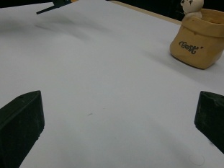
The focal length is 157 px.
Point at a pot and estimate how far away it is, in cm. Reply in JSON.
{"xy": [202, 37], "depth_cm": 23.7}
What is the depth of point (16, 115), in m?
0.064
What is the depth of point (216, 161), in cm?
14.7
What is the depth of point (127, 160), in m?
0.147
